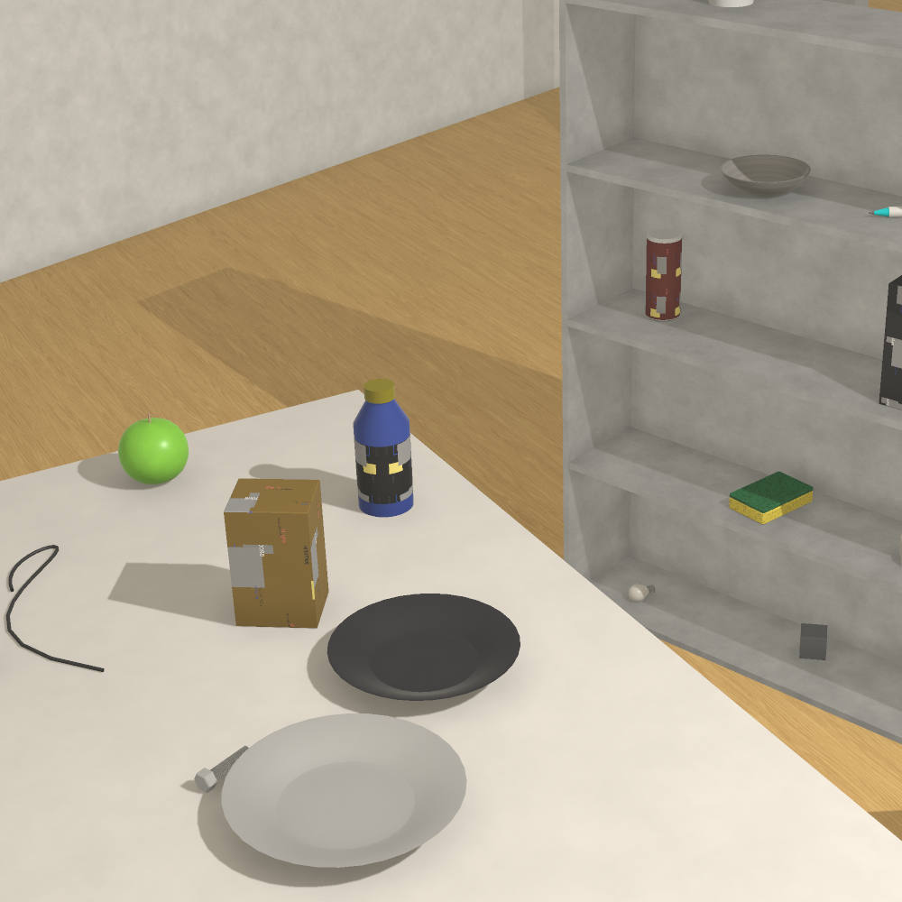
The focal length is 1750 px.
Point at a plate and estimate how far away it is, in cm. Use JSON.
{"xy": [423, 647], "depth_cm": 153.2}
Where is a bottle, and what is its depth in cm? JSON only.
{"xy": [382, 453], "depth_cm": 171.6}
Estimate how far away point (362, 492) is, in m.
1.749
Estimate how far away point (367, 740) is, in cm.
140.1
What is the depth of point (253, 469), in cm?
185.2
